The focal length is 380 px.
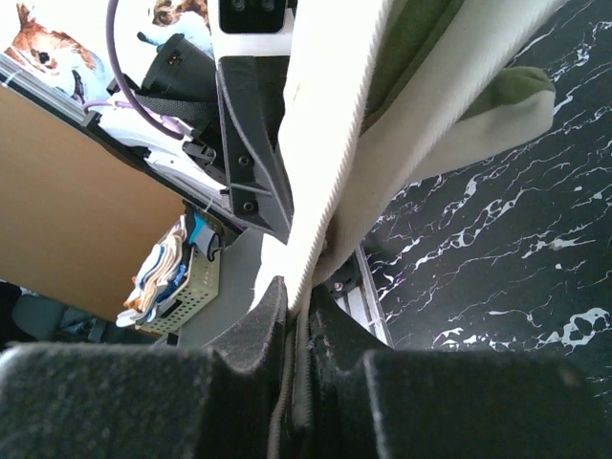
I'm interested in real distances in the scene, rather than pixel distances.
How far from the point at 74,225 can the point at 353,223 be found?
1.119 metres

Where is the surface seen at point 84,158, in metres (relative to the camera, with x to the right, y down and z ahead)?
(-0.517, -0.176, 0.866)

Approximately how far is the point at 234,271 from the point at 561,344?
0.633 meters

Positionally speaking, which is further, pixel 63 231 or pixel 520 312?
pixel 63 231

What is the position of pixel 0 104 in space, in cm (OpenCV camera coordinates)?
(-60.8, -25.6, 73.7)

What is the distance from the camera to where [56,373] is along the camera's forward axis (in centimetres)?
3.1

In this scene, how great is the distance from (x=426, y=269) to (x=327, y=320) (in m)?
0.406

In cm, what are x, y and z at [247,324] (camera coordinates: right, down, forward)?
(-1.5, 2.2, 9.1)

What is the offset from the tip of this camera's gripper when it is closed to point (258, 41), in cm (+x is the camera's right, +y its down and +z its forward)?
(-2.6, -13.4, 7.3)

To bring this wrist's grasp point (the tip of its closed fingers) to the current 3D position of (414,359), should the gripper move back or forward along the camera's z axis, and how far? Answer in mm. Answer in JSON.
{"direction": "back", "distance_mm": 116}

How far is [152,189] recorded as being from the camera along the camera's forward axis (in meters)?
0.972

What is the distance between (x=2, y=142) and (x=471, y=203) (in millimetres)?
940

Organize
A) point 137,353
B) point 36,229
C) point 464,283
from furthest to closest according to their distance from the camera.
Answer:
point 36,229 → point 464,283 → point 137,353

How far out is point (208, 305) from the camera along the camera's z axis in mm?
837

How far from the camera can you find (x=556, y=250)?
372 millimetres

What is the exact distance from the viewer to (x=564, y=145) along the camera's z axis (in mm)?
423

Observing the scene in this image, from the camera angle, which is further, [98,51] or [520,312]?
[98,51]

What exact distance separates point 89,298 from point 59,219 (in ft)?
1.293

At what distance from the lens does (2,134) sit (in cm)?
78.6

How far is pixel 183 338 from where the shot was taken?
841 millimetres

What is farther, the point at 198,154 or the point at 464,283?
the point at 464,283

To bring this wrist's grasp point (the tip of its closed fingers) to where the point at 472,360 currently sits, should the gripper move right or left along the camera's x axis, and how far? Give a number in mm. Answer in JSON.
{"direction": "right", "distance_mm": 17}

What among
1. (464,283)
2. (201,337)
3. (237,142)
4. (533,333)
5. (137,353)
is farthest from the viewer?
(201,337)

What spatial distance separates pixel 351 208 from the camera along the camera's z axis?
0.394 feet

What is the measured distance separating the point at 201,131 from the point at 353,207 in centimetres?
25.6

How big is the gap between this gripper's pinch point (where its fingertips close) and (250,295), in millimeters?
603

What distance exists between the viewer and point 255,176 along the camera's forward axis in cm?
23.2
